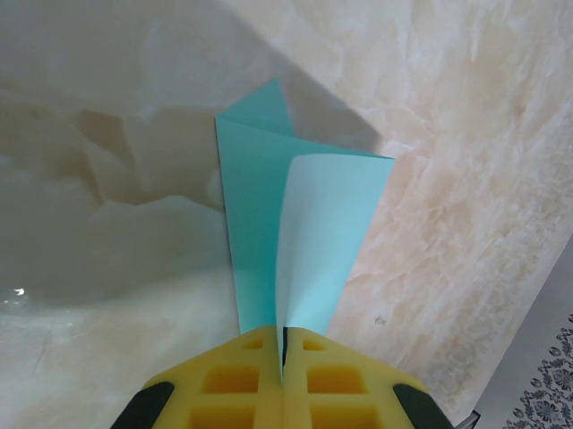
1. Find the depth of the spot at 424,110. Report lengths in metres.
0.150
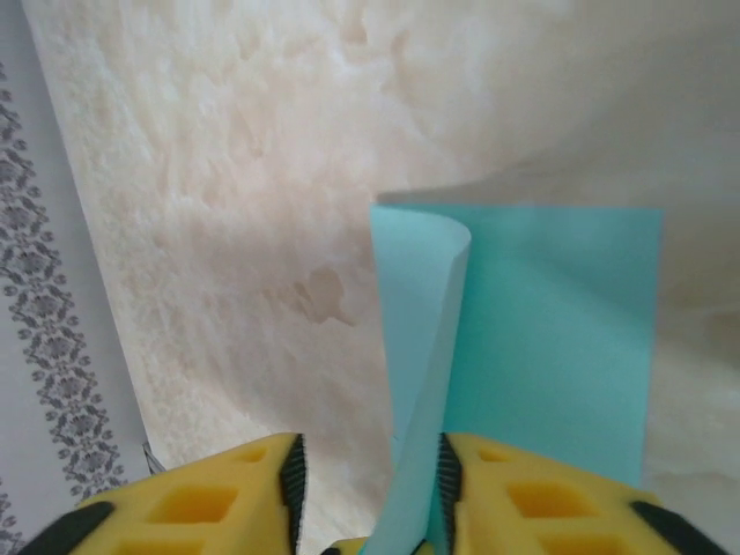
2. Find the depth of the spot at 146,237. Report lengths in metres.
0.401
